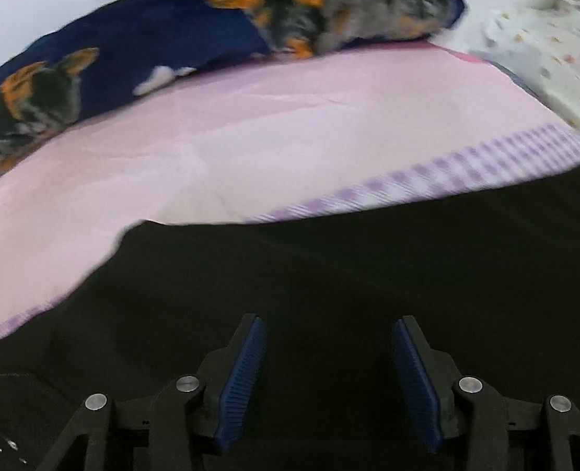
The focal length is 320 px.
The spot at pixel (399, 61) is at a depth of 40.4 cm.
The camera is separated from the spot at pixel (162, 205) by 23.4 cm.
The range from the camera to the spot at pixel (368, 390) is 13.3 cm.
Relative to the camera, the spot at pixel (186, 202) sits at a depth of 23.6 cm.
